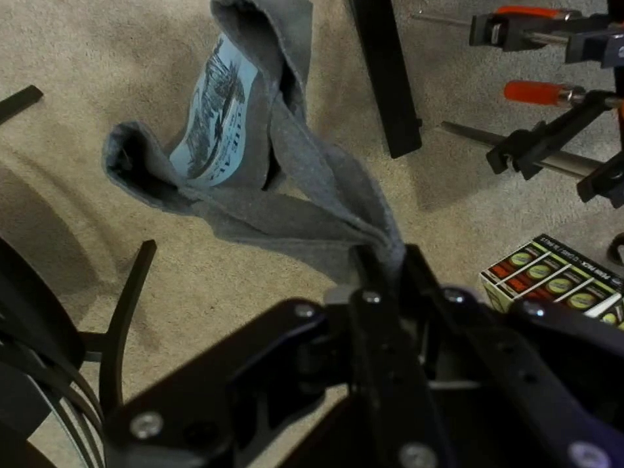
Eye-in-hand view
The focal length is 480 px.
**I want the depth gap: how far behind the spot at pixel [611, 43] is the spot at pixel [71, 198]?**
29.2 in

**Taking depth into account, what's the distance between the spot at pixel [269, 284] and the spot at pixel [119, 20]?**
27.7 in

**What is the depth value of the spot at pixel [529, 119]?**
49.9 in

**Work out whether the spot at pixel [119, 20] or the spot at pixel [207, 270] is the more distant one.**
the spot at pixel [207, 270]

